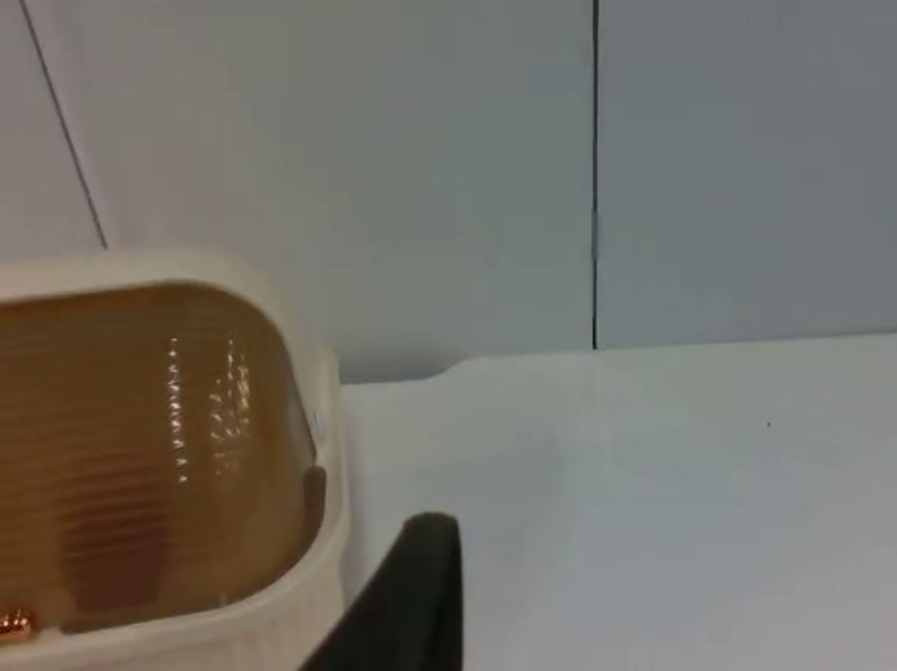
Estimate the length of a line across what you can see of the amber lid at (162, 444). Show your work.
Physical size ≈ 16.7 cm
Edge pixels: (162, 285), (162, 616)
Apparent size = 616 - 285 = 331 px
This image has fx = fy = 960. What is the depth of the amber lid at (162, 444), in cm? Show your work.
Depth = focal length * physical size / apparent size = 960 * 16.7 / 331 = 48.4 cm
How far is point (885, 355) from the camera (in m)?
0.830
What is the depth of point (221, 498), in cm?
49.8
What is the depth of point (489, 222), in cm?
77.9
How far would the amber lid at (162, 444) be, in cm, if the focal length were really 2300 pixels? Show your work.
Depth = focal length * physical size / apparent size = 2300 * 16.7 / 331 = 116.0 cm
